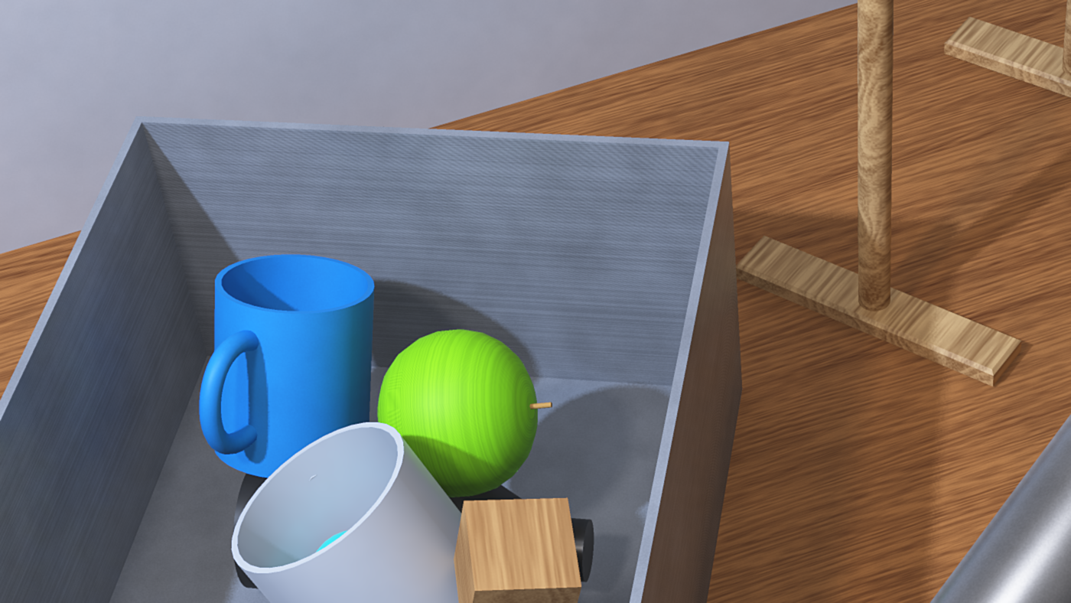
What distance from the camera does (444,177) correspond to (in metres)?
1.14

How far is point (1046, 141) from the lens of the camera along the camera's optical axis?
4.356 ft

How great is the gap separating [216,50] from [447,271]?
8.79 inches

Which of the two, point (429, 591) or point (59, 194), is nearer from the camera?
point (429, 591)

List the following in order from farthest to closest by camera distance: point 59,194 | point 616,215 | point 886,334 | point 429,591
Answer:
point 59,194, point 886,334, point 616,215, point 429,591

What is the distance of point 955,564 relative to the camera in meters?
1.11

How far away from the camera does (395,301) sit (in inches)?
47.47

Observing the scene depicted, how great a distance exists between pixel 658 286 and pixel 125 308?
0.878 feet

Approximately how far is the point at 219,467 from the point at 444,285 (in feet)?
0.50

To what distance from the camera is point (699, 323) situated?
1023 millimetres

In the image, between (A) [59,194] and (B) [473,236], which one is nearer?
(B) [473,236]

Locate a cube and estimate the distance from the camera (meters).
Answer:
(516, 552), 0.941 meters

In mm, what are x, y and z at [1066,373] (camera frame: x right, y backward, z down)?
(277, -1194, 37)

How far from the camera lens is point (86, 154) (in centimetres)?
132.2

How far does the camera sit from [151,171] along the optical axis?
3.822ft

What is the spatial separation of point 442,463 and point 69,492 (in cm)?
18.4

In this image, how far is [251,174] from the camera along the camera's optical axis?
1160 millimetres

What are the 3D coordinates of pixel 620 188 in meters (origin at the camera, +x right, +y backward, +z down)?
(0.042, -1.120, -0.055)
